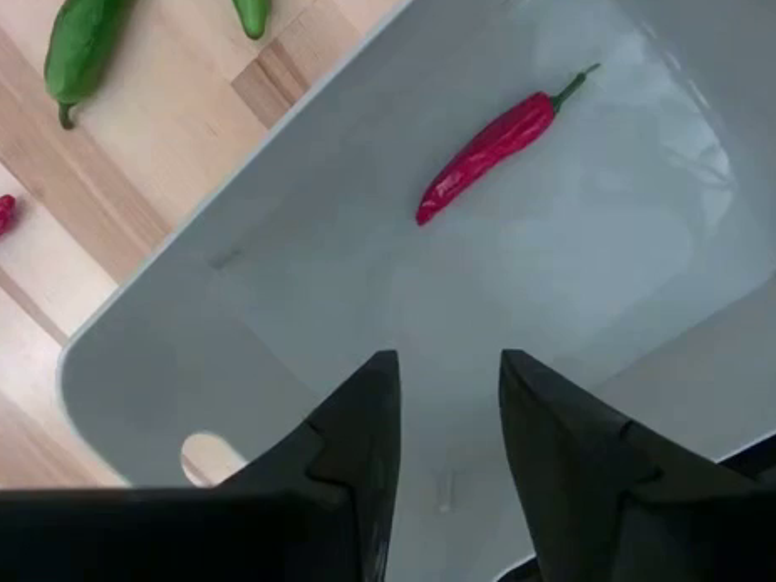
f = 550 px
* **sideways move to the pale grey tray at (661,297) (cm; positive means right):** 8
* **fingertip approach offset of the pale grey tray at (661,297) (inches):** 3
